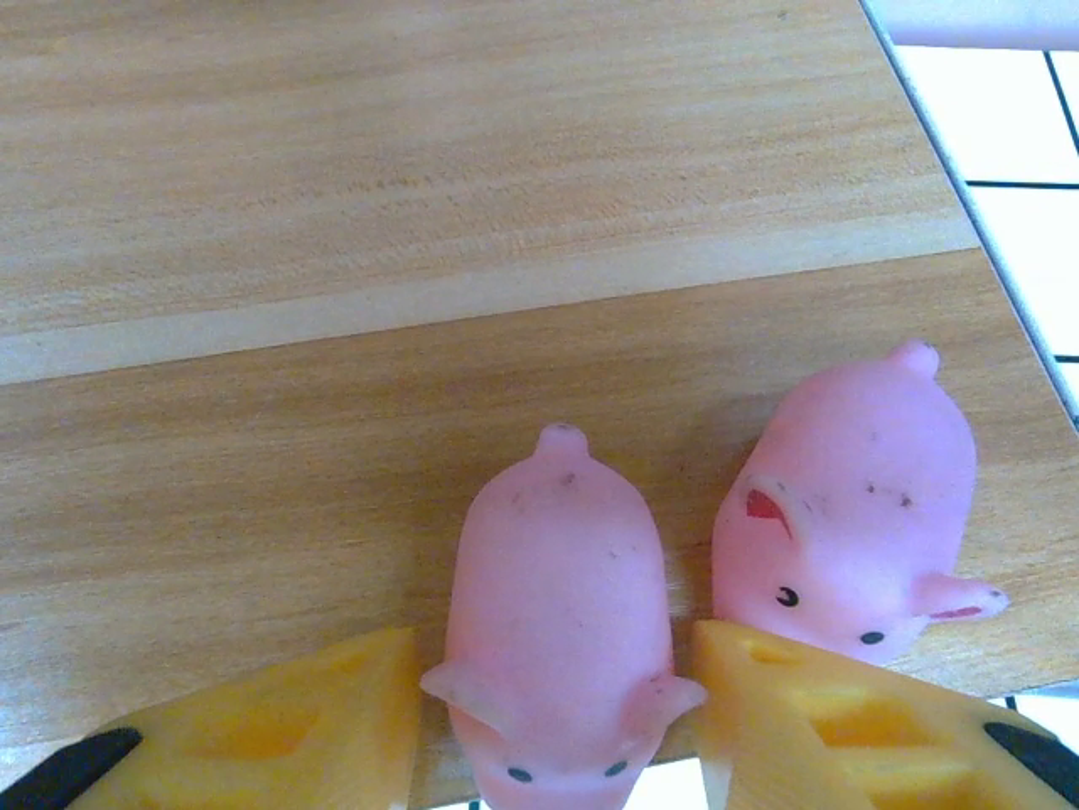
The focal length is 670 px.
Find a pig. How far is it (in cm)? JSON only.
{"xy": [560, 687], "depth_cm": 7.6}
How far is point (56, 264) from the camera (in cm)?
12.8
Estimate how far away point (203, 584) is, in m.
0.106
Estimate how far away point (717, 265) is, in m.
0.128
